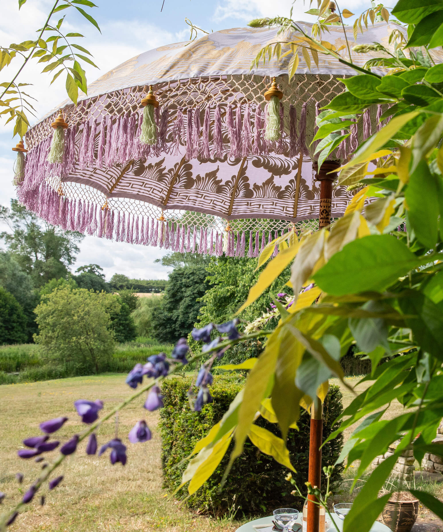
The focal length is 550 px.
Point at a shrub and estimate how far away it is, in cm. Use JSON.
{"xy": [251, 464], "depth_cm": 407.7}
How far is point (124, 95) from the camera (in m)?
2.151
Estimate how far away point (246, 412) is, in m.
0.846
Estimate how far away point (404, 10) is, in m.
1.113
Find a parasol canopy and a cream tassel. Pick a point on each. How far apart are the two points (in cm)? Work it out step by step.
Parasol canopy: pixel (195, 147), depth ≈ 217.0 cm
Cream tassel: pixel (57, 140), depth ≈ 216.3 cm
Offset in the image plane ≈ 54.1 cm
Depth offset = 217.0 − 216.3 = 0.7 cm
Total distance = √(offset in the image plane² + depth offset²) = √(54.1² + 0.7²) = 54.1 cm
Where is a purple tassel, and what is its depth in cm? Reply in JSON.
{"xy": [217, 134], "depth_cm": 216.5}
